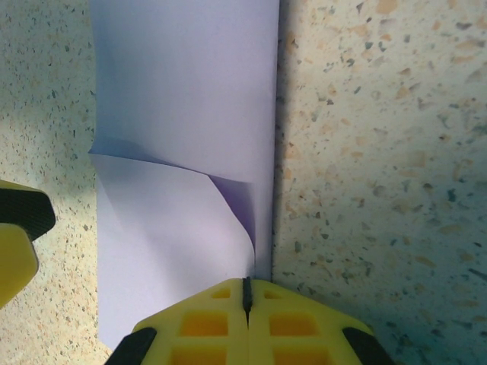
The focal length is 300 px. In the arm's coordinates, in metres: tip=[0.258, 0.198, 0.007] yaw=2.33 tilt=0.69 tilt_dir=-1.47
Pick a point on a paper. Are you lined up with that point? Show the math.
Paper: pixel (183, 148)
Going straight down, the gripper lands at: (252, 293)
Error right in the image ~ -0.024 m
Error up in the image ~ 0.047 m
Image right, in the arm's axes = (cos(yaw), sin(yaw)) = (cos(2.33), sin(2.33)) = (-0.688, 0.725)
Image up, in the arm's axes = (-sin(yaw), cos(yaw)) = (-0.725, -0.688)
Move = error right * image right + error up * image up = -0.024 * (-0.688, 0.725) + 0.047 * (-0.725, -0.688) = (-0.018, -0.050) m
New position = tip + move = (0.258, 0.198) + (-0.018, -0.050) = (0.240, 0.148) m
Length of the move = sqrt((-0.018)**2 + (-0.050)**2) = 0.053 m
Lined up (within 0.02 m)? 0.053 >= 0.02, so no
